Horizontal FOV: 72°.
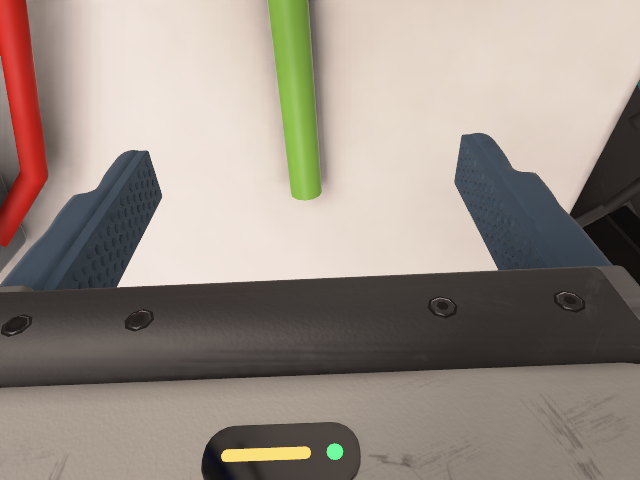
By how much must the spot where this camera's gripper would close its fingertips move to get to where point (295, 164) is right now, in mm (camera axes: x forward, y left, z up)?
(95, 9, 17)

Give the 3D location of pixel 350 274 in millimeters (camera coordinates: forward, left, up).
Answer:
(336, -23, -26)

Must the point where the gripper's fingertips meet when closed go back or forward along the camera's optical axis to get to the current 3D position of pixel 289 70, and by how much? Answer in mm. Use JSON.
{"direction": "forward", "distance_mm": 61}

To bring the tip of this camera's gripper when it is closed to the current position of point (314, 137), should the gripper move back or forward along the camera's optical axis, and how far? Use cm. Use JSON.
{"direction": "forward", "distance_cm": 8.8}

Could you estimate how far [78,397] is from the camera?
61mm

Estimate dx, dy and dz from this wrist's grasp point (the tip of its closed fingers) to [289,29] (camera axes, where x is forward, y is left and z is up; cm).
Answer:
(4.9, 0.9, 7.4)

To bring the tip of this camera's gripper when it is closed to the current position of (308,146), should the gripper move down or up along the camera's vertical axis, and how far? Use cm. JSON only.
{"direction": "up", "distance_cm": 2.6}

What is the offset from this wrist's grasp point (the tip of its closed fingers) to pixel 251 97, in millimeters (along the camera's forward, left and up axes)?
(89, 34, 55)

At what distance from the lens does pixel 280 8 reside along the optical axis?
0.676ft

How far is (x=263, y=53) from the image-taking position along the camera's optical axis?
0.236 metres

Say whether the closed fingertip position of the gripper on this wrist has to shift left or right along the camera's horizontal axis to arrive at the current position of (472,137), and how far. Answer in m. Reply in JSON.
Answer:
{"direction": "right", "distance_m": 0.058}

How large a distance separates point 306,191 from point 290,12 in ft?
0.324

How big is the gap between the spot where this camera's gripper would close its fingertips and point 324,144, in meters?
0.113

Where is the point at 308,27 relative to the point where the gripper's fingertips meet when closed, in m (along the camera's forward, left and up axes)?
(0.055, 0.000, 0.078)

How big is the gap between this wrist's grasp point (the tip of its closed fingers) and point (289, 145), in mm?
94

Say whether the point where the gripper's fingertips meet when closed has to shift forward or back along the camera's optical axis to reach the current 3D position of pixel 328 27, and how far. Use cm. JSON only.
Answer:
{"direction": "forward", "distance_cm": 6.7}

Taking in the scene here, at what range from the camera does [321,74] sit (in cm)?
24.4

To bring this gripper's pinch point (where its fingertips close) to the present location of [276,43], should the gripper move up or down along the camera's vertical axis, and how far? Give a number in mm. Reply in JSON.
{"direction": "up", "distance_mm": 71}

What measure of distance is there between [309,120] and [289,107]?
0.013m
